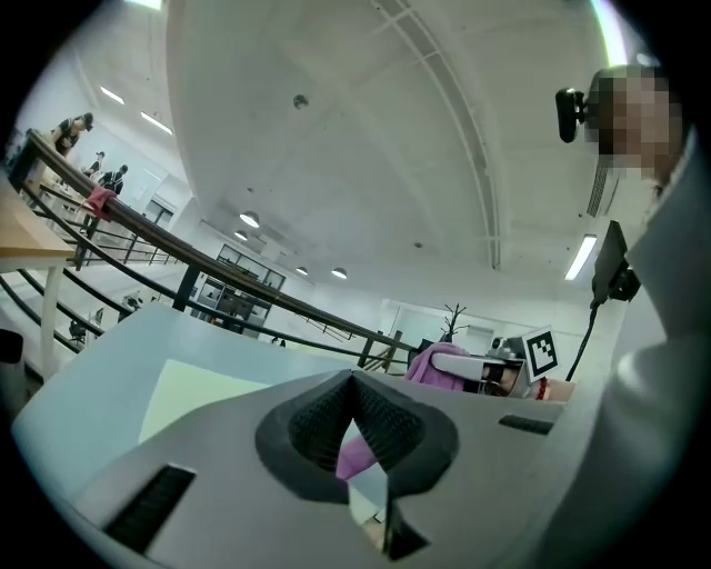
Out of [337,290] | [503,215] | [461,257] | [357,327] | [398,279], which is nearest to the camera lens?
[357,327]

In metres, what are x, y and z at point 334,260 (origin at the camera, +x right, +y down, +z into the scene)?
(-0.739, -0.887, 5.967)

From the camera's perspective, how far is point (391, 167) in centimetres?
235.8

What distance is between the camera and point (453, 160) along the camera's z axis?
1852 mm

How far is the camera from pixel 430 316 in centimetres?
483.3

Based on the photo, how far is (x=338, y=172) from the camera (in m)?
2.767

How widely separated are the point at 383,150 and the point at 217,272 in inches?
105.99

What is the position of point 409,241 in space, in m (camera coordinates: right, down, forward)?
(1.320, -1.070, 3.949)

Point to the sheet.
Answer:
(200, 391)

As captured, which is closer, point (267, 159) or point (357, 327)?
point (357, 327)

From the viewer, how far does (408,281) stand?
177.68 inches

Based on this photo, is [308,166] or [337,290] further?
[337,290]

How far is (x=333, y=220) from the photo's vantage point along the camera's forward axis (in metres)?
4.145

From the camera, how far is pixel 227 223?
4.937 metres

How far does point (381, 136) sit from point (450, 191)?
1393mm

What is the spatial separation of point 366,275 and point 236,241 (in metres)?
4.669

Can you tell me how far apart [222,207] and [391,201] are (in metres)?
5.335

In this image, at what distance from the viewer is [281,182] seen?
3.286 meters

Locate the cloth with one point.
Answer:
[428,365]
